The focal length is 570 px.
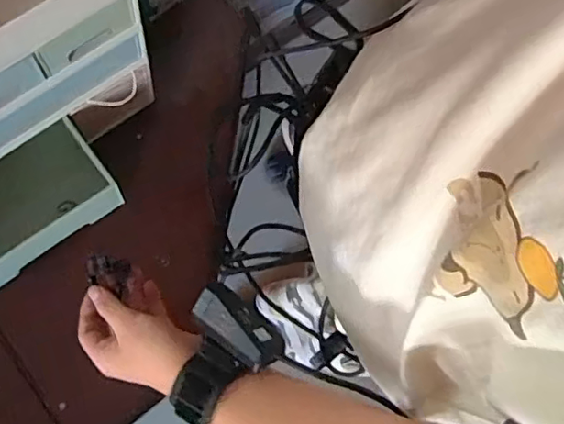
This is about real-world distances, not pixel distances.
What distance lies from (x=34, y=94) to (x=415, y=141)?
0.37 m

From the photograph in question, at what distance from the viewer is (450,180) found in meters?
0.31

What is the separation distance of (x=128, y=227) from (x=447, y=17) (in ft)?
1.74

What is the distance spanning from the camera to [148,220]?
749 mm

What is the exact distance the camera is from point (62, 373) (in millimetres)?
670

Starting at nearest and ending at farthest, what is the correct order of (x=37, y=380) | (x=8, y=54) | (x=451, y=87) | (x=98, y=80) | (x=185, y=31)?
(x=451, y=87) → (x=8, y=54) → (x=98, y=80) → (x=37, y=380) → (x=185, y=31)

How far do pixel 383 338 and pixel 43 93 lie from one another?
382 mm

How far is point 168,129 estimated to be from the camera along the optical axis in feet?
2.42

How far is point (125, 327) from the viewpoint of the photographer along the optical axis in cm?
45.1

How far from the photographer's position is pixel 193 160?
76.1 centimetres

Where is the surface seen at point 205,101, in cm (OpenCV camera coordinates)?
(-10.2, -14.7, 74.1)

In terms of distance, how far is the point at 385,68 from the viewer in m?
0.38

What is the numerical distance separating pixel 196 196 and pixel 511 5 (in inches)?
21.89

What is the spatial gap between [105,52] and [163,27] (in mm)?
229

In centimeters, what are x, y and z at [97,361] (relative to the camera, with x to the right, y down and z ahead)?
(-15.4, 12.4, 45.9)

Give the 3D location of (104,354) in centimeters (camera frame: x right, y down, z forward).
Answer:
(-14.7, 11.7, 45.5)

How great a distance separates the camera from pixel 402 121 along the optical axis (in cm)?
33.9

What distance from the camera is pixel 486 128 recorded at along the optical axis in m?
0.27

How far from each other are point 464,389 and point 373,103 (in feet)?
0.67

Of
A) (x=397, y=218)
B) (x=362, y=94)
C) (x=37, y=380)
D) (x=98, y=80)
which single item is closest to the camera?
(x=397, y=218)

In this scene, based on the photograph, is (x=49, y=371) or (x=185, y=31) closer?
(x=49, y=371)

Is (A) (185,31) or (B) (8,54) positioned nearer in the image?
(B) (8,54)

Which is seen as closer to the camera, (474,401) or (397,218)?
(397,218)
